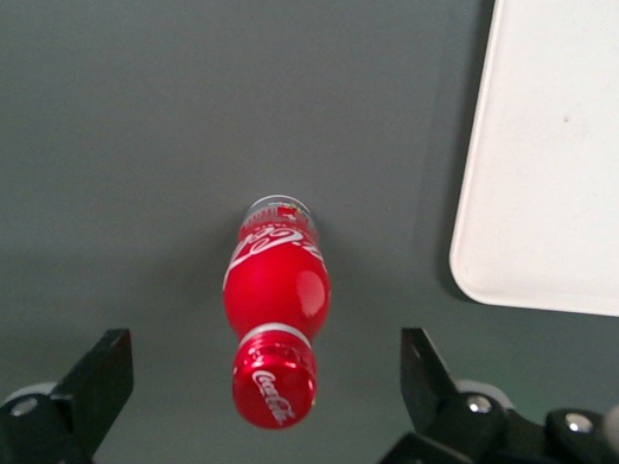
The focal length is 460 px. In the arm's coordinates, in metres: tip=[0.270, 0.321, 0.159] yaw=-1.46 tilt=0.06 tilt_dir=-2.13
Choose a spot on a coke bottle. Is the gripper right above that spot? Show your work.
Coke bottle: pixel (275, 279)
Going straight down, the gripper lands at: (263, 297)
Offset right in the picture ≈ 0.006 m
Offset up in the picture ≈ 0.004 m
Picture right, in the arm's axes = (cos(yaw), sin(yaw)) = (cos(-1.46), sin(-1.46)) = (0.111, -0.994)
Picture up, in the arm's axes = (-sin(yaw), cos(yaw)) = (0.994, 0.111)
Move = offset right × picture right + offset up × picture up = 0.006 × (0.111, -0.994) + 0.004 × (0.994, 0.111) = (0.005, -0.006) m
Goal = tip + move = (0.270, 0.321) + (0.005, -0.006) = (0.275, 0.315) m
Distance to move = √(0.005² + (-0.006)²) = 0.008 m
Lined up (within 0.02 m)? 0.008 < 0.02, so yes
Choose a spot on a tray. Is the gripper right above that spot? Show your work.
Tray: pixel (560, 229)
Going straight down, the gripper lands at: (263, 297)
Offset right in the picture ≈ 0.214 m
Offset up in the picture ≈ -0.018 m, ignoring height (the point only appears above the landing spot because of the viewpoint)
Picture right, in the arm's axes = (cos(yaw), sin(yaw)) = (cos(-1.46), sin(-1.46)) = (0.111, -0.994)
Picture up, in the arm's axes = (-sin(yaw), cos(yaw)) = (0.994, 0.111)
Move = offset right × picture right + offset up × picture up = 0.214 × (0.111, -0.994) + (-0.018) × (0.994, 0.111) = (0.006, -0.215) m
Goal = tip + move = (0.270, 0.321) + (0.006, -0.215) = (0.276, 0.106) m
Distance to move = √(0.006² + (-0.215)²) = 0.215 m
Lined up (within 0.02 m)? 0.215 ≥ 0.02, so no
